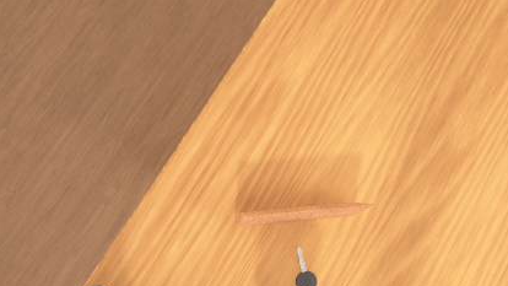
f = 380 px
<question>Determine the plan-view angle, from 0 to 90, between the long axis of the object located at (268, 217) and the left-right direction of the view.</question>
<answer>5 degrees</answer>
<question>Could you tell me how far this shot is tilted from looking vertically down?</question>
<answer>13 degrees</answer>
